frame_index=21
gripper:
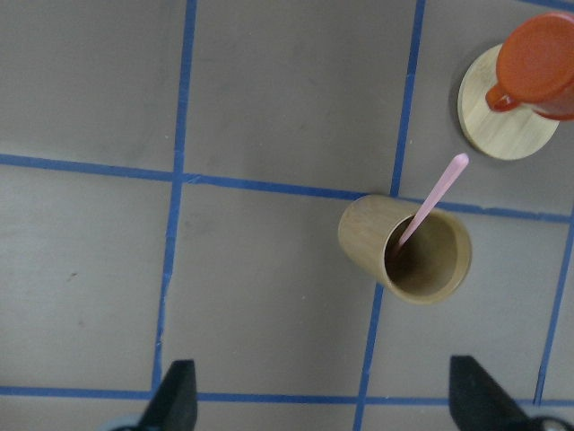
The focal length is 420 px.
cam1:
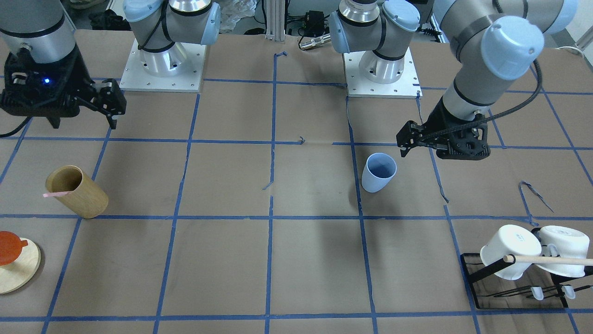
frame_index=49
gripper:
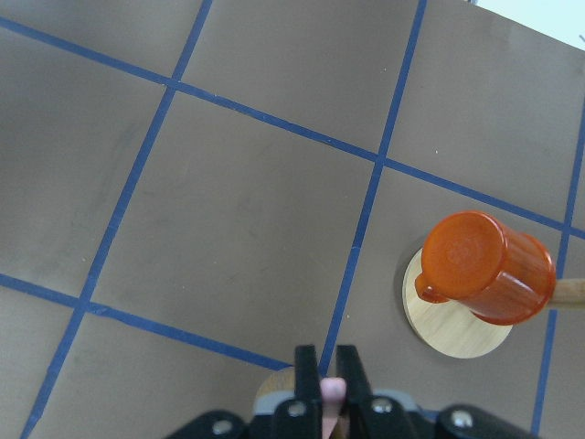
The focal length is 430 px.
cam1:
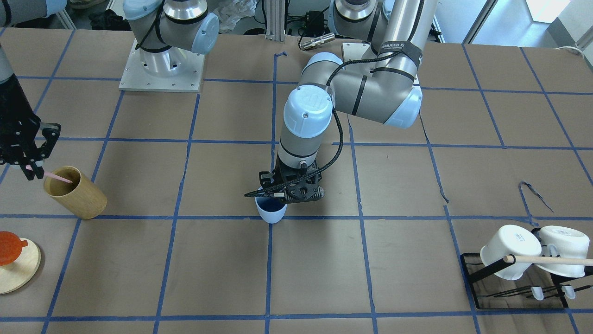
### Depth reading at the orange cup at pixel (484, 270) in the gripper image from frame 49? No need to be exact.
Roughly 0.28 m.

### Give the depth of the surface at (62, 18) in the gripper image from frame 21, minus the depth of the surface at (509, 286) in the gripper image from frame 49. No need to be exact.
0.11 m.

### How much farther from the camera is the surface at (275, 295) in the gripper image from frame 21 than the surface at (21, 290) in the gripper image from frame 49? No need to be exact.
0.07 m.

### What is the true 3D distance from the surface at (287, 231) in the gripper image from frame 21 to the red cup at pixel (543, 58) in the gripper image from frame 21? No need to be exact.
Roughly 0.28 m.

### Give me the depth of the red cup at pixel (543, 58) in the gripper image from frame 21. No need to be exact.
Roughly 0.31 m.

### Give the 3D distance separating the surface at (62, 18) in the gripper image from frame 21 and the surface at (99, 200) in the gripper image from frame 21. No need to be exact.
Roughly 0.18 m.

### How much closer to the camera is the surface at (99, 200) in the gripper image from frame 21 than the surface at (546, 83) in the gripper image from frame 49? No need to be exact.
0.10 m.

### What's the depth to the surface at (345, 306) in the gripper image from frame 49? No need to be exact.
Roughly 0.44 m.

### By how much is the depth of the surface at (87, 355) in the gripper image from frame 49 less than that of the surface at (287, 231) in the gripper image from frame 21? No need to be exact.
0.07 m.

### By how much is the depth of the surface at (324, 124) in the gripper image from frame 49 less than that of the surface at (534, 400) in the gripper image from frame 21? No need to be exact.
0.07 m.

